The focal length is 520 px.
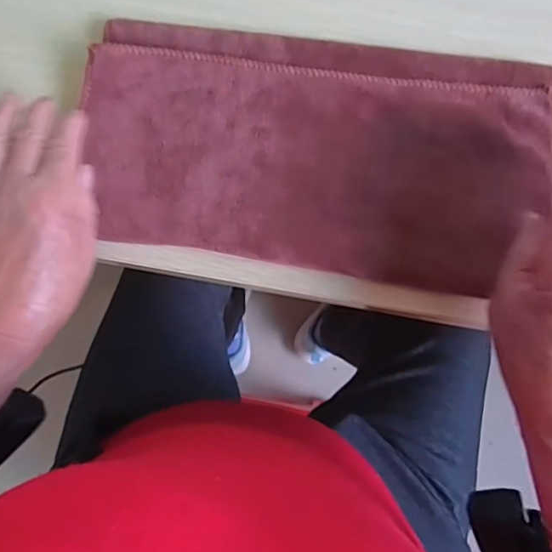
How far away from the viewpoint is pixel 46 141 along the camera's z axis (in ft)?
0.976

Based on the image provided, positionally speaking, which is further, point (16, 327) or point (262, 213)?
point (262, 213)

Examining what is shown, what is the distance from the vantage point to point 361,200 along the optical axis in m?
0.338

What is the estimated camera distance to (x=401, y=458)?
520 millimetres

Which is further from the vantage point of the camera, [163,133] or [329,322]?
[329,322]

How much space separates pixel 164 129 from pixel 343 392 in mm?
388

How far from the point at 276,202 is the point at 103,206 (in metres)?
0.117

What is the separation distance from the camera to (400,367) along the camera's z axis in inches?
23.25

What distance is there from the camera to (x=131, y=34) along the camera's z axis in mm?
370

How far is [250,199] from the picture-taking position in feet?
1.119

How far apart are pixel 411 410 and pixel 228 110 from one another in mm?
360

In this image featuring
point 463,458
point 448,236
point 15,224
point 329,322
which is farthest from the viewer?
point 329,322

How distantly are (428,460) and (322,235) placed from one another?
0.295 meters

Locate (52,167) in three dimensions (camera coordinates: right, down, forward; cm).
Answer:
(-12.9, -6.3, 29.0)

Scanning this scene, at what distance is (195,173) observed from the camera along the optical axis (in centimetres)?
34.8

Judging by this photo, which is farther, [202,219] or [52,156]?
[202,219]

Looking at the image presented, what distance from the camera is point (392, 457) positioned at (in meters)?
0.521

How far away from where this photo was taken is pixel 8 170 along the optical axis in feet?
0.941

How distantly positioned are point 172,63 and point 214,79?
3.3 cm

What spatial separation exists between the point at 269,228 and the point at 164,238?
6.9 cm

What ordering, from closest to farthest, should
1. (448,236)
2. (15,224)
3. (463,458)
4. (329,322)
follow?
1. (15,224)
2. (448,236)
3. (463,458)
4. (329,322)

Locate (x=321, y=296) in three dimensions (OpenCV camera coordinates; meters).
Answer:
(0.031, 0.013, 0.359)

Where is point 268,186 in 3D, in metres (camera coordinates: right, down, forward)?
(-0.005, -0.060, 0.343)
